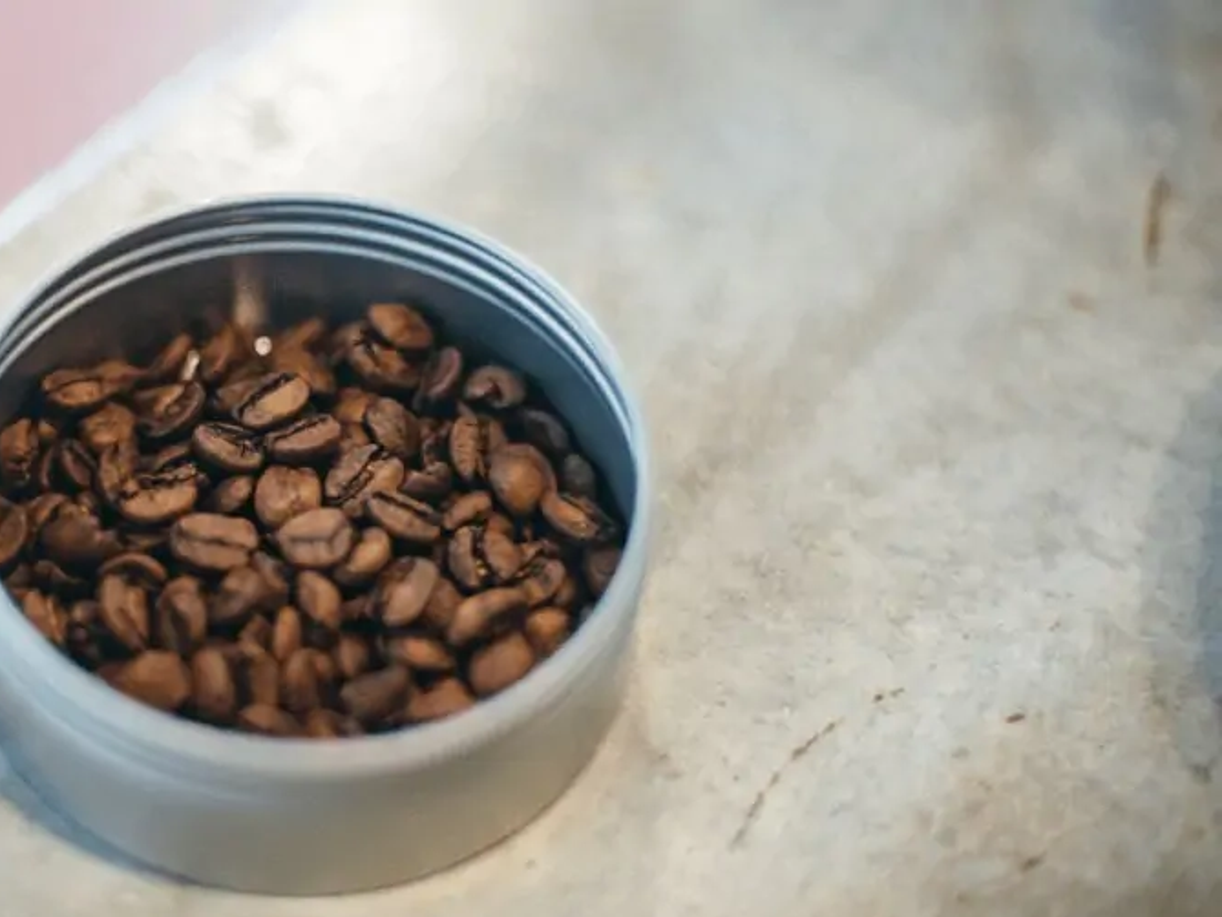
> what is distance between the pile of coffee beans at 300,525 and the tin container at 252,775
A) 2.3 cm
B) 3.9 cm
B) 3.9 cm
